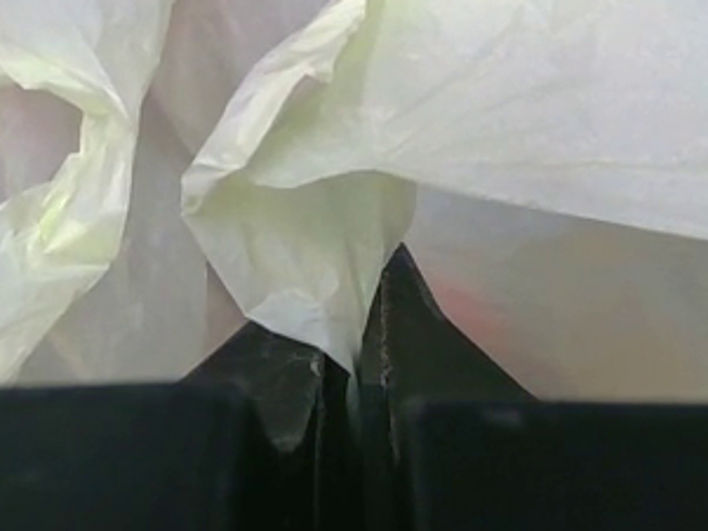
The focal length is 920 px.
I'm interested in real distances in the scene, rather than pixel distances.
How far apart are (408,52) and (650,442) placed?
0.238 feet

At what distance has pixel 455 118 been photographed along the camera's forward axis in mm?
100

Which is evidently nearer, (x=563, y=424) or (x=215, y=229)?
(x=563, y=424)

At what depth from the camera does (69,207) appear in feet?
0.734

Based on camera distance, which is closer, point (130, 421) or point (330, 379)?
point (130, 421)

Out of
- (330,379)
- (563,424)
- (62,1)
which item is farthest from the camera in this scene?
(62,1)

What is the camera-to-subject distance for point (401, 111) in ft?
0.327

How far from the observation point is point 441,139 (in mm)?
100

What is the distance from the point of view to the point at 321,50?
9.7 centimetres

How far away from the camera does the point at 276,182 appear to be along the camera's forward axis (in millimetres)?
95

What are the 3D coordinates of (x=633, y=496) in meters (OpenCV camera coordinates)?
(0.010, 0.008, 0.034)

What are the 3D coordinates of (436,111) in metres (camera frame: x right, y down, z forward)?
(0.009, -0.017, 0.100)

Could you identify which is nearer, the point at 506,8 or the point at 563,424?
the point at 563,424

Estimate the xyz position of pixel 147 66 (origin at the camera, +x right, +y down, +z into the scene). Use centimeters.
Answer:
(-5.0, -4.8, 22.1)

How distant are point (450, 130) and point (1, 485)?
2.89 inches

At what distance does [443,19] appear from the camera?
0.102 meters

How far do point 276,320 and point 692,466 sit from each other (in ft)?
0.227

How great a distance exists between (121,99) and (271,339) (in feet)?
0.442

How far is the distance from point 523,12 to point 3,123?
0.182 meters

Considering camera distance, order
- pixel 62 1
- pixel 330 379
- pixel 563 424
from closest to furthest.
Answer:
pixel 563 424
pixel 330 379
pixel 62 1

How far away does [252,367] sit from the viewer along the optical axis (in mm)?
92

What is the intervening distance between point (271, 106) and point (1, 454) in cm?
6.5

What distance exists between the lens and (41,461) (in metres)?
0.035
